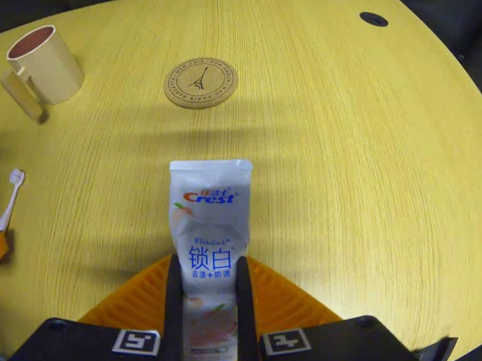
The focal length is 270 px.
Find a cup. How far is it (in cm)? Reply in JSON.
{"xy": [45, 67], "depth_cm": 30.3}
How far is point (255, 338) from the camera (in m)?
0.07
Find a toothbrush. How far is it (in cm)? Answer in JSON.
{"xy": [19, 173], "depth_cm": 28.3}
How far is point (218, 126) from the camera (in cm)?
30.2
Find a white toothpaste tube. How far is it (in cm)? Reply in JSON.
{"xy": [210, 181], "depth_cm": 14.6}
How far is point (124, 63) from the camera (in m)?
0.39
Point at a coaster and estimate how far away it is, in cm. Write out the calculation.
Location: (203, 80)
Edge pixels: (165, 83), (237, 83)
Size in the image = 237 - 165 = 72 px
True size ≈ 9.4 cm
Distance from the camera = focal length × true size / size in the image = 270 × 9.4 / 72 = 35.2 cm
